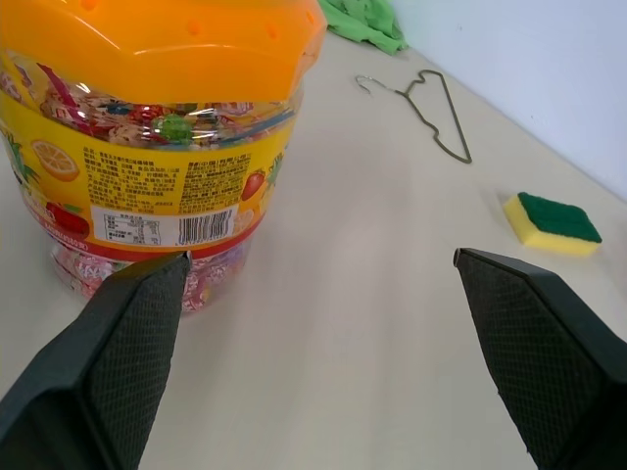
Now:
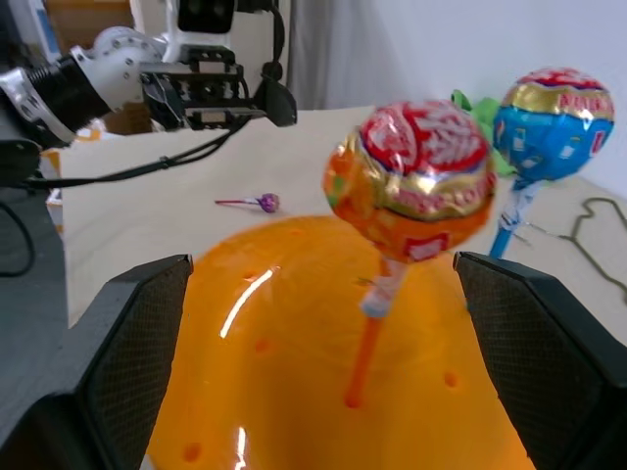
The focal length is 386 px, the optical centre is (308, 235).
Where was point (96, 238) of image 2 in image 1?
out of view
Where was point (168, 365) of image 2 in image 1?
on the gripper
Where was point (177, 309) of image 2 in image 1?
on the gripper
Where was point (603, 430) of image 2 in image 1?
on the gripper
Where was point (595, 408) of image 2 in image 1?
on the gripper
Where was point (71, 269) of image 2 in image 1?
out of view
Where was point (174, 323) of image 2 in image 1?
on the gripper
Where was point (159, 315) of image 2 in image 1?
on the gripper
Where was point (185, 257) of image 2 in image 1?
on the gripper
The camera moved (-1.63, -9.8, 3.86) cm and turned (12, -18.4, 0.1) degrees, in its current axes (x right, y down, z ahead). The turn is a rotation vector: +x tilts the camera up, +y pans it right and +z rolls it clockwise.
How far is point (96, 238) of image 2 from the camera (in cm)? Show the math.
Match in image 1: out of view, so can't triangulate
Depth ≈ 45.3 cm
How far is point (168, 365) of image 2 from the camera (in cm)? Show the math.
Match in image 1: it moves with the camera, so can't triangulate
Depth ≈ 8.4 cm
